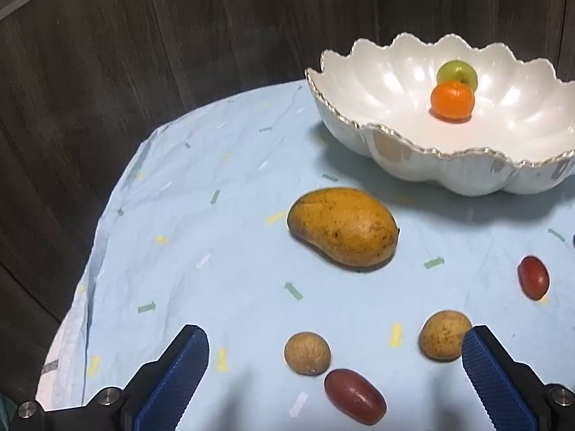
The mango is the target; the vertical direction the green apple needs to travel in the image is down.
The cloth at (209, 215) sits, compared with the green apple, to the left in the photo.
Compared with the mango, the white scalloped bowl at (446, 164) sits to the right in the photo.
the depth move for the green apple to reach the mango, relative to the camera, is closer
